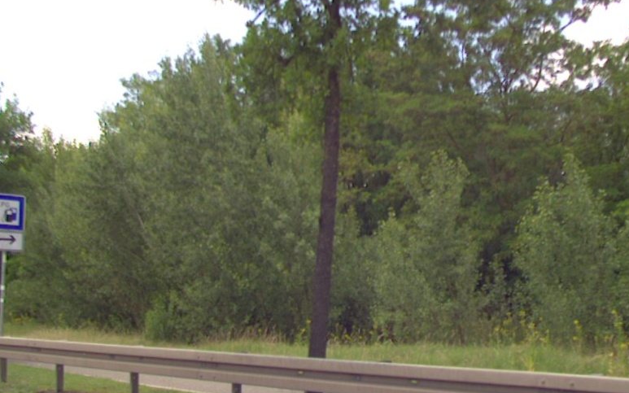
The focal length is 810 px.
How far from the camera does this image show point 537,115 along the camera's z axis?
75.9 feet

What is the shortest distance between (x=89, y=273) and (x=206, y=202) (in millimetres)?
7339

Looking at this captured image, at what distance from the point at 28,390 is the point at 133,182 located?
32.6 feet

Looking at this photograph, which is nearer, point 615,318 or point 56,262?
point 615,318

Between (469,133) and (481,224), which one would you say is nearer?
(481,224)

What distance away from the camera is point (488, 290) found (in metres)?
19.1

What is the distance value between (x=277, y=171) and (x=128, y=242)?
24.8 feet

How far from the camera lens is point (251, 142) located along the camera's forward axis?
19605 mm

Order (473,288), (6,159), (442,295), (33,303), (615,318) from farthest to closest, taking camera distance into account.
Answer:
(33,303), (473,288), (6,159), (442,295), (615,318)

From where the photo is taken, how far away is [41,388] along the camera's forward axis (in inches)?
489

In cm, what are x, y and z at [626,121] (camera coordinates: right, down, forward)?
(967, -222, 2516)

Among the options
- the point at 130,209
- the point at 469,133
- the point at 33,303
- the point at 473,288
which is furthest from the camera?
the point at 33,303

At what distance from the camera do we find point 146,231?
22.5 m

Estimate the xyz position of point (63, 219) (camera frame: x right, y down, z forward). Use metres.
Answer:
(-8.08, 0.74, 26.54)

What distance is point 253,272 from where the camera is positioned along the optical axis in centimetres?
2110

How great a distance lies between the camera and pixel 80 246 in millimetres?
23776

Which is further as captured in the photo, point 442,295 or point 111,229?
point 111,229

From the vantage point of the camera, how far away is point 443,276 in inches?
639

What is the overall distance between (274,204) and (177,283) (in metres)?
3.40

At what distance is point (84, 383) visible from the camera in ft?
42.7

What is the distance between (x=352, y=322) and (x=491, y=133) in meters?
6.85

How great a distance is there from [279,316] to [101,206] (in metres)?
5.54

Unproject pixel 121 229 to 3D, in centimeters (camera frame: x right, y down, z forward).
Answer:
(-533, 90, 2270)
